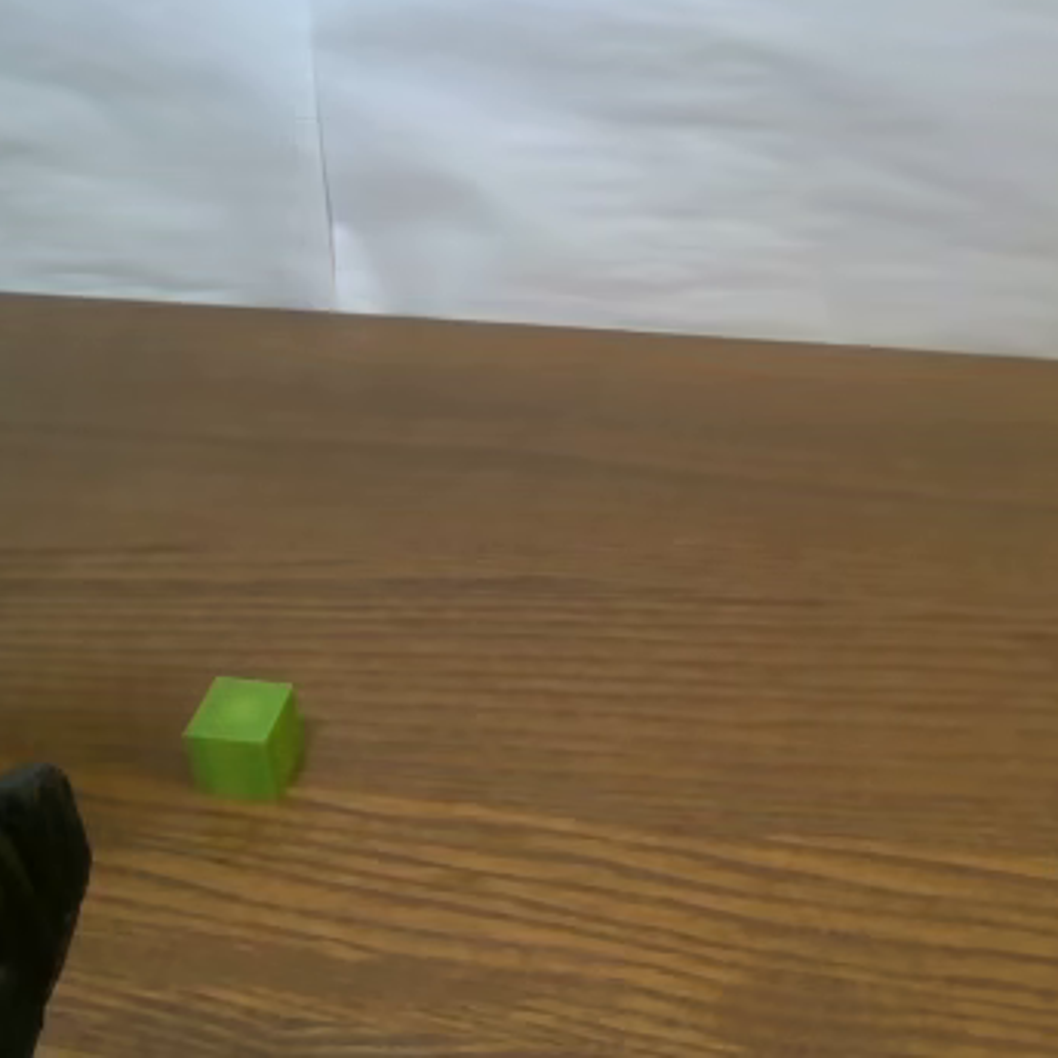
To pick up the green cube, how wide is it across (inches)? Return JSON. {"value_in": 1.4}
